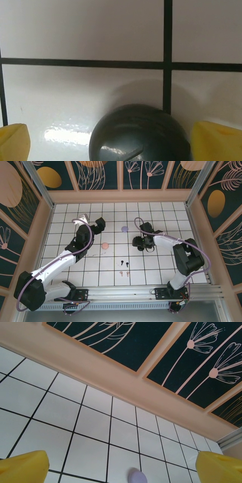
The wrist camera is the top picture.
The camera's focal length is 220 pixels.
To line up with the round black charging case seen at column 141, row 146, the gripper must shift right.
